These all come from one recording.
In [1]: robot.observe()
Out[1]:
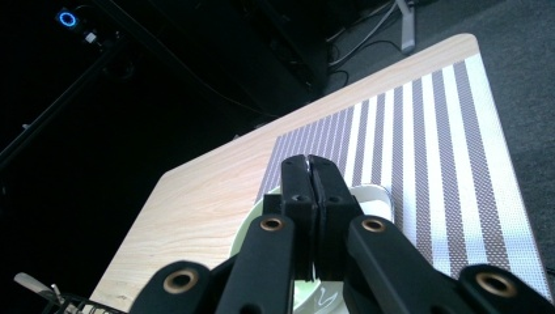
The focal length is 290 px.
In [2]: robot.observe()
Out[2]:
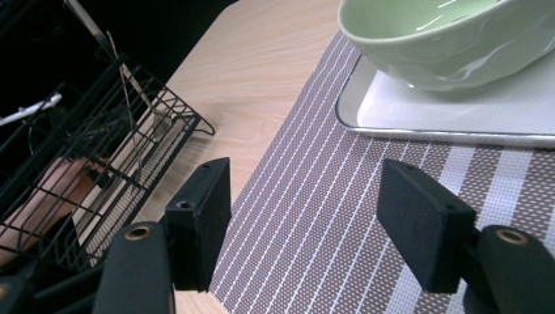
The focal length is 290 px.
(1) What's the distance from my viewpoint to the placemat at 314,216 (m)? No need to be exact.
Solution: The depth is 0.2 metres.
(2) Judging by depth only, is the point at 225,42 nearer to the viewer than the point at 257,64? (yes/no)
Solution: no
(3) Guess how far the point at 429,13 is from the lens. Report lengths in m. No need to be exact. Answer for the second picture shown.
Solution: Depth: 0.2 metres.
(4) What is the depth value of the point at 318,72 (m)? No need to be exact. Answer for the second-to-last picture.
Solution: Close to 1.8 metres.
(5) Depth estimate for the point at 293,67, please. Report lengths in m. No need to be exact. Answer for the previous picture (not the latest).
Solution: That's 1.8 metres.
